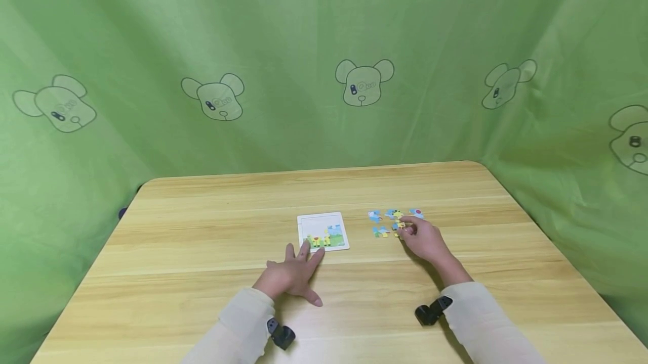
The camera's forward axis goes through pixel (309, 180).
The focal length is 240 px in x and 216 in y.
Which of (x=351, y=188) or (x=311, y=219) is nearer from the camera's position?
(x=311, y=219)

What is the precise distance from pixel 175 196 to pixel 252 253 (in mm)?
307

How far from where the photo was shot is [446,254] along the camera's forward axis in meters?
0.445

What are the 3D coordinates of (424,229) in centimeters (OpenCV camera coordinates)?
(22.8, 10.8, 48.5)

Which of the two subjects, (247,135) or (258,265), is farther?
(247,135)

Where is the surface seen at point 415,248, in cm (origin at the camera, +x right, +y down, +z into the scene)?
(20.6, 14.5, 47.3)

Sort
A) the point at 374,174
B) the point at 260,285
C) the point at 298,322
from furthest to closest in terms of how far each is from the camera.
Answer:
1. the point at 374,174
2. the point at 298,322
3. the point at 260,285

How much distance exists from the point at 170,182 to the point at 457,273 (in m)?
0.738

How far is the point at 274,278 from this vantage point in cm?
38.4

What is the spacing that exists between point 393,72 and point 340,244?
1.406ft

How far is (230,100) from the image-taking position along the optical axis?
0.529 m

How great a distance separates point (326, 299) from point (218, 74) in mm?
531

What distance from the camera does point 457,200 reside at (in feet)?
2.033

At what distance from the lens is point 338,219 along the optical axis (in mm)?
596

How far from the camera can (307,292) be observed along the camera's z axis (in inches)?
17.74

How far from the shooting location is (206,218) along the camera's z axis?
618 mm

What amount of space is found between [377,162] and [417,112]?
19.0 centimetres

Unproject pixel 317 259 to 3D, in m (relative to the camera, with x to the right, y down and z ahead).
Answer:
(0.018, 0.179, 0.502)

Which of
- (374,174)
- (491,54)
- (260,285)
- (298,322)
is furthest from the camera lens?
(374,174)

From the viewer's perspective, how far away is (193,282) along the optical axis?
500 millimetres

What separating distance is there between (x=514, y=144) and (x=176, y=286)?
85.4 cm

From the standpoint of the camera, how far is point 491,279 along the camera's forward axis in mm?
478
